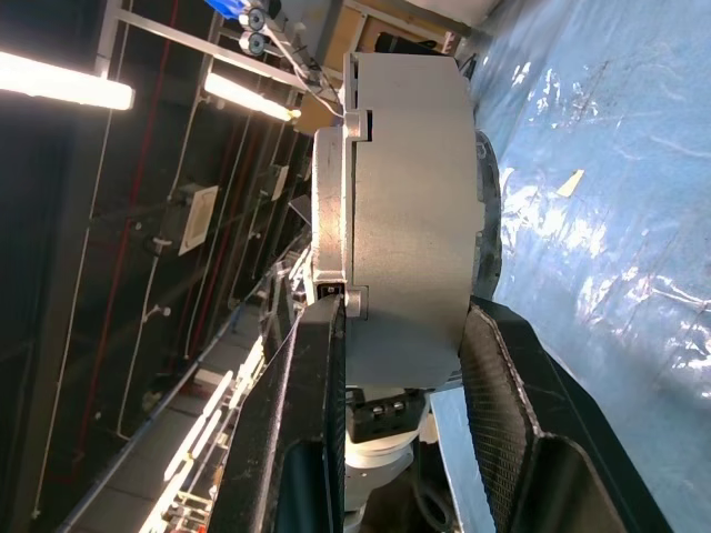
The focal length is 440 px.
Q: Could you estimate how far point (620, 129) is from the camera in metres? Return JSON.
A: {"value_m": 0.327}
Q: How far back from the lens is point (471, 283) in metres? Return JSON.
A: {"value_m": 0.089}
Q: What's the depth to point (348, 129) in metres? Return JSON.
A: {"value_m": 0.092}
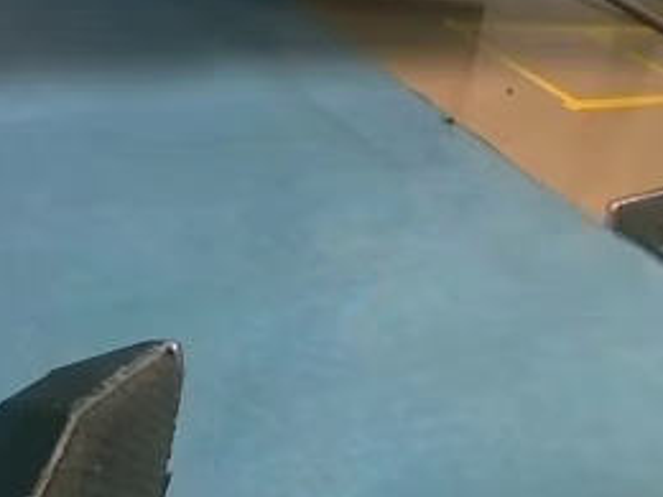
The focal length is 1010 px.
Q: Could you estimate how far point (613, 411) is from the camera in metres? Return JSON.
A: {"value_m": 0.326}
Q: How far back from the lens is point (546, 365) in metres? Return JSON.
A: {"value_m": 0.342}
Q: What's the depth to point (80, 210) in metres? Return JSON.
A: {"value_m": 0.357}
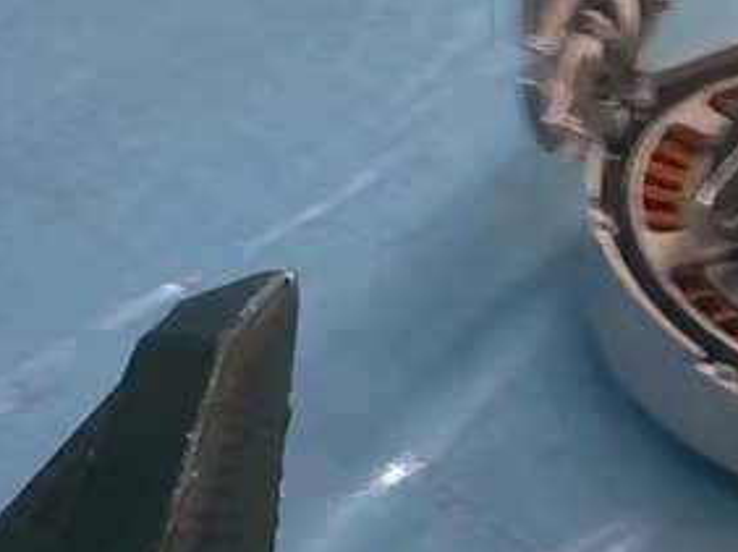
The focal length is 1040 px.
Q: Could you estimate how far point (283, 158) is from the camera in metres? Return JSON.
A: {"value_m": 0.235}
Q: How far back from the lens is point (647, 432) in metres? Return JSON.
A: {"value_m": 0.181}
Q: What's the depth to point (184, 228) in metres? Return JSON.
A: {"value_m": 0.224}
